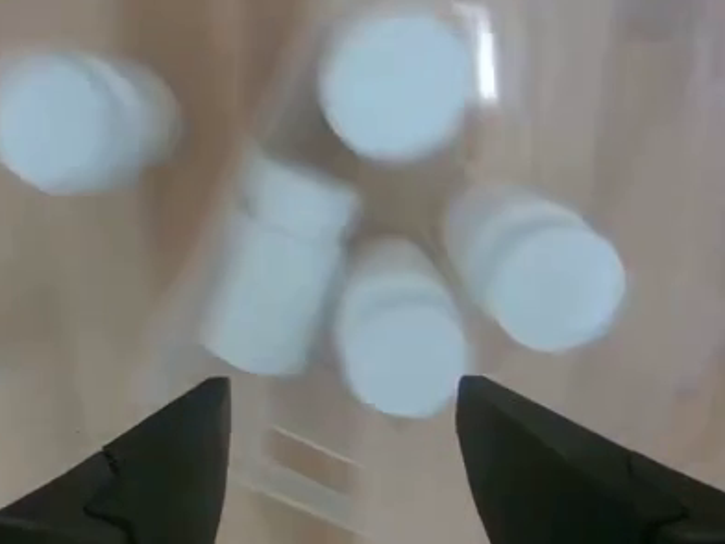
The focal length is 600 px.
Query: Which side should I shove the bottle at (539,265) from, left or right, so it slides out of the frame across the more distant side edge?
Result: right
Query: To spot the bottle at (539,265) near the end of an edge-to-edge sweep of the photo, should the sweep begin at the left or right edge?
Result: left
